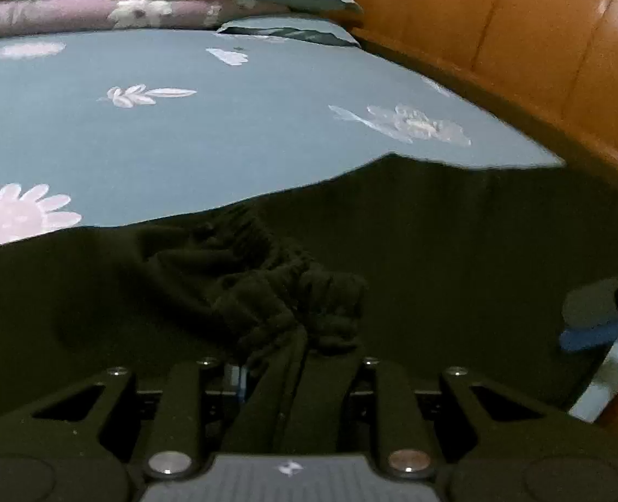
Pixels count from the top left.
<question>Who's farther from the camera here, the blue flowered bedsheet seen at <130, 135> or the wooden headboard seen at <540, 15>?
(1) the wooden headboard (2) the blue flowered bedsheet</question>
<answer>1</answer>
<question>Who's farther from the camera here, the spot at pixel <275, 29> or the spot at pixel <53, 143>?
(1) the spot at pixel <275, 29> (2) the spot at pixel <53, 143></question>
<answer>1</answer>
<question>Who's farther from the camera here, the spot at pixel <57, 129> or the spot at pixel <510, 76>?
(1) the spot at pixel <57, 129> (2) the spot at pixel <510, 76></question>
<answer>2</answer>
